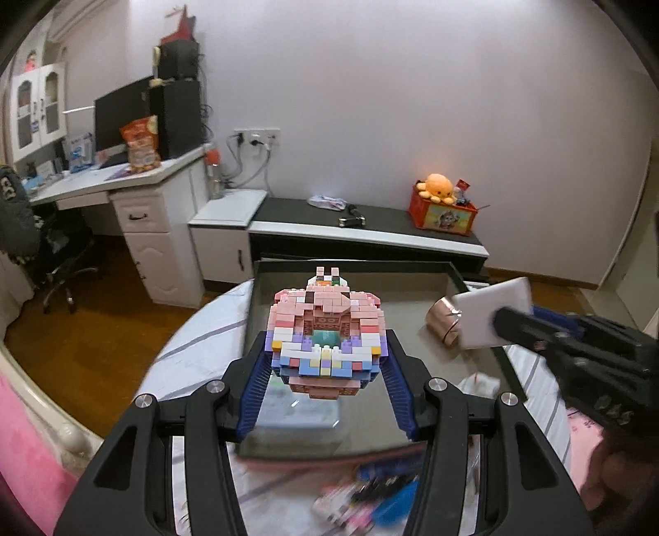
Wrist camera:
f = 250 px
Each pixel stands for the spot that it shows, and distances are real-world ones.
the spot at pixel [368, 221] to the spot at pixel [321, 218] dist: 23.0 centimeters.
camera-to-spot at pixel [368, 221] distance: 120.1 centimeters.
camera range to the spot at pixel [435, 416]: 6.5 centimeters.
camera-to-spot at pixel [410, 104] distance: 100.8 centimeters.
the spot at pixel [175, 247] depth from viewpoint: 96.5 centimeters.
